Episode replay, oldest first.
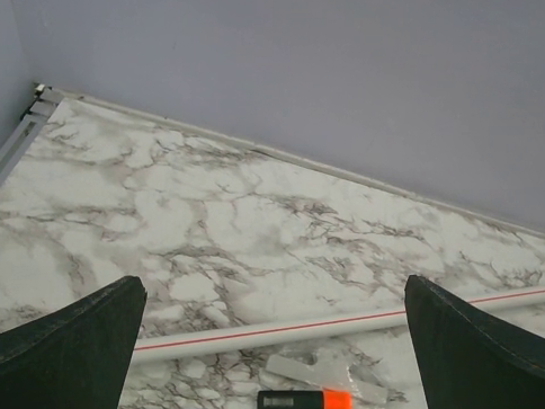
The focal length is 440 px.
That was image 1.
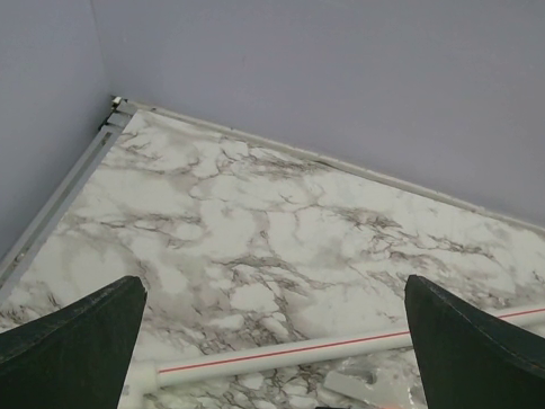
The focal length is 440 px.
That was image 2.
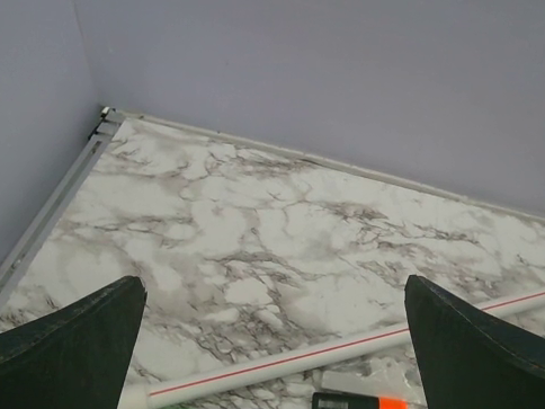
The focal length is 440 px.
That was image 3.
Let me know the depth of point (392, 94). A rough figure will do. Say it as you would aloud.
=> six hundred five millimetres
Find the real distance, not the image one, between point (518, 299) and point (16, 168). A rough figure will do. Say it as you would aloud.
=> six hundred seventy-four millimetres
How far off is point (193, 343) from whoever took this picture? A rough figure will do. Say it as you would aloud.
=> five hundred five millimetres
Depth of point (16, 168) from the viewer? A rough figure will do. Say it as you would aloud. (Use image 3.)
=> five hundred seventy-eight millimetres
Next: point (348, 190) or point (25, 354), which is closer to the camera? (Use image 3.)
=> point (25, 354)
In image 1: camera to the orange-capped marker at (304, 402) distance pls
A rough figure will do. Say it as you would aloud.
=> four hundred sixty-nine millimetres
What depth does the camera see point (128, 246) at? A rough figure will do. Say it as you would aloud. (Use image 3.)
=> five hundred seventy-seven millimetres
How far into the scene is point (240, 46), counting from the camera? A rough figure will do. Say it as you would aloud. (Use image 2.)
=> six hundred millimetres
